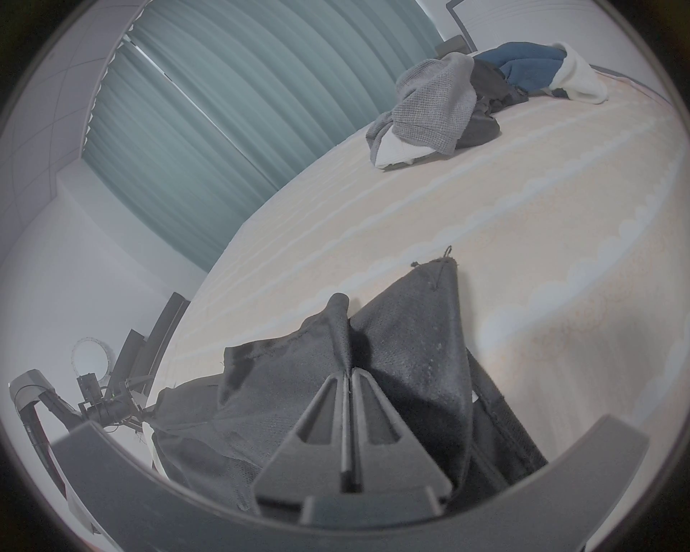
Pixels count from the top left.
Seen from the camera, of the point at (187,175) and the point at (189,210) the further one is the point at (189,210).
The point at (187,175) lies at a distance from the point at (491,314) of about 84.7 inches.
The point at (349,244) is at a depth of 7.8 inches.
